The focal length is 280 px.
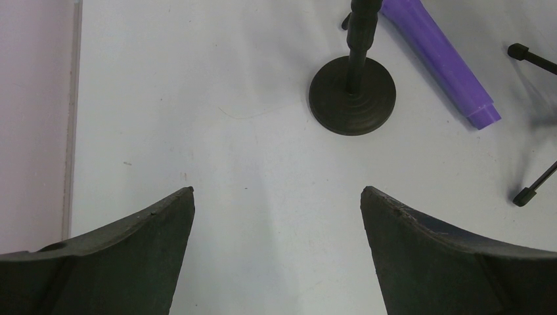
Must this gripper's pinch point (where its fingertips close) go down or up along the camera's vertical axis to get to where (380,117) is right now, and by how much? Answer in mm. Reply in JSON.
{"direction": "up", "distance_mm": 68}

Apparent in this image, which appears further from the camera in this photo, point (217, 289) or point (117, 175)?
point (117, 175)

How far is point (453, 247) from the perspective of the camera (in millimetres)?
71

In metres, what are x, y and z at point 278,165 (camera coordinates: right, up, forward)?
(-0.003, -0.009, 0.362)

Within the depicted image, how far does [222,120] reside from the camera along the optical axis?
1.287 ft

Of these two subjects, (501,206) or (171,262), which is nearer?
(171,262)

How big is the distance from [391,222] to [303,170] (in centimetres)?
24.6

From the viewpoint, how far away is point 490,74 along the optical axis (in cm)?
34.9

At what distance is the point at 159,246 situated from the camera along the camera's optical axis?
10.6 centimetres

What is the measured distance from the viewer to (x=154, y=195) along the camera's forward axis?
0.379 m

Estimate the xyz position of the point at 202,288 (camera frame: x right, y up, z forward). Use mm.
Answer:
(-93, -156, 336)

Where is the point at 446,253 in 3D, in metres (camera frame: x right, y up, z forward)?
(0.043, -0.025, 0.073)

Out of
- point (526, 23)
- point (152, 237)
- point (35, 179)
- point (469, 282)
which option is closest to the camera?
point (469, 282)

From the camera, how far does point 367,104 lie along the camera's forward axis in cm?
34.8

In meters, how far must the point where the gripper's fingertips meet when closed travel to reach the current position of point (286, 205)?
0.202

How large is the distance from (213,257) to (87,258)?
0.296 metres

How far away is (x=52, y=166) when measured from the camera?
44.0cm

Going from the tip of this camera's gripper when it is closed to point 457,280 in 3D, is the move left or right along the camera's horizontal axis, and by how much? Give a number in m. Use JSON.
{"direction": "right", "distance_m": 0.045}

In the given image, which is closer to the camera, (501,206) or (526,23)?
(501,206)

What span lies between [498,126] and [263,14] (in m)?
0.353

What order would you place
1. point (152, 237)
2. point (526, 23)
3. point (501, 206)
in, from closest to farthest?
1. point (152, 237)
2. point (501, 206)
3. point (526, 23)

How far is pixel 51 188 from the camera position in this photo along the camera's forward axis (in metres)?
0.431

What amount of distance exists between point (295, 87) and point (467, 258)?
1.133 ft

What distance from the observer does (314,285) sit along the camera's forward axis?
31.8cm

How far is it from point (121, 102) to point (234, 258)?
0.293 meters

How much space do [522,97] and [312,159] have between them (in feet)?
0.860

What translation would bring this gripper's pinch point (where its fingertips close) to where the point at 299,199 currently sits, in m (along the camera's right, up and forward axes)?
(0.024, -0.032, 0.197)
